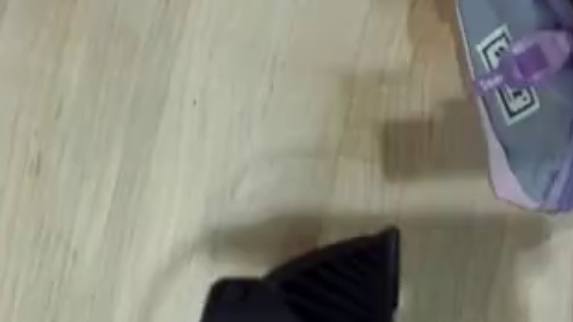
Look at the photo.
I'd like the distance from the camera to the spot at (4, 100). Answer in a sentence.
From the look of it, the spot at (4, 100) is 38.0 centimetres from the camera.
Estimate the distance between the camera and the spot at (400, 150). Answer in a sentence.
The distance between the lens and the spot at (400, 150) is 34.4 centimetres.
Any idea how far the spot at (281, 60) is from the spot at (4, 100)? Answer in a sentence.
The spot at (4, 100) lies at a distance from the spot at (281, 60) of about 14.4 centimetres.
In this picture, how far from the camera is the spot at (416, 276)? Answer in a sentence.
The spot at (416, 276) lies at roughly 33.1 centimetres from the camera.
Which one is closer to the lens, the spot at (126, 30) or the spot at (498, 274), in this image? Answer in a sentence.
Checking the spot at (126, 30) against the spot at (498, 274), the one with less depth is the spot at (498, 274).
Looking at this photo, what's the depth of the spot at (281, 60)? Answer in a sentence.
The distance from the camera to the spot at (281, 60) comes out to 36.2 centimetres.
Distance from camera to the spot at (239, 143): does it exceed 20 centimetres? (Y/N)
Y
